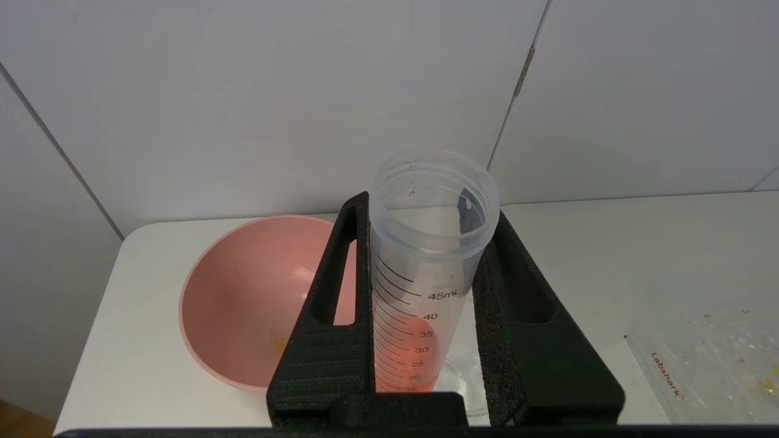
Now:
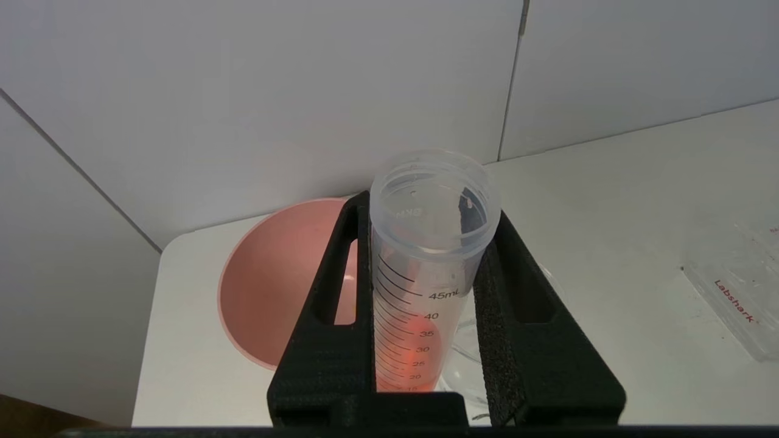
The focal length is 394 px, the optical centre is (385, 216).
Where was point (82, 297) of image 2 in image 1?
[25, 271]
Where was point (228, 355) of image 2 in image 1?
[177, 357]
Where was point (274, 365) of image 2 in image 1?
[228, 377]
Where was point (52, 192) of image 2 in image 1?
[19, 160]
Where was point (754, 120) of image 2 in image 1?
[703, 208]
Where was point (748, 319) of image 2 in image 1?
[675, 392]
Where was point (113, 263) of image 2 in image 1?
[69, 241]
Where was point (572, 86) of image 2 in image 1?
[553, 150]
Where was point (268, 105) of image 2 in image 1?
[266, 116]
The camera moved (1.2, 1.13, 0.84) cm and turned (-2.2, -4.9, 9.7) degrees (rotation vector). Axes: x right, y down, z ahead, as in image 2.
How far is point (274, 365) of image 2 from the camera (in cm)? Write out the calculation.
Same point in image 1: (228, 377)
Lens distortion: small
Without the rotation = (228, 377) rotated by (2.2, 4.9, -9.7) degrees = (294, 376)
Parallax in x = 294 − 274 = 20 px
Pixels from centre = 294 − 385 = -91 px
Depth = (focal length × move right − pixels from centre × move ahead) / parallax = (394 × 1.2 − (-91) × 0.84) / 20 = (472.8 − (-76.44)) / 20 = 549.24 / 20 = 27.5 cm
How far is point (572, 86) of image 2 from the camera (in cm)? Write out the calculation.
Same point in image 1: (553, 150)
Lens distortion: small
Without the rotation = (553, 150) rotated by (2.2, 4.9, -9.7) degrees = (580, 100)
Parallax in y = 100 − 86 = 14 px
Pixels from centre = 100 − 216 = -116 px
Depth = (focal length × move down − pixels from centre × move ahead) / parallax = (394 × 1.13 − (-116) × 0.84) / 14 = (445.22 − (-97.44)) / 14 = 542.66 / 14 = 38.8 cm
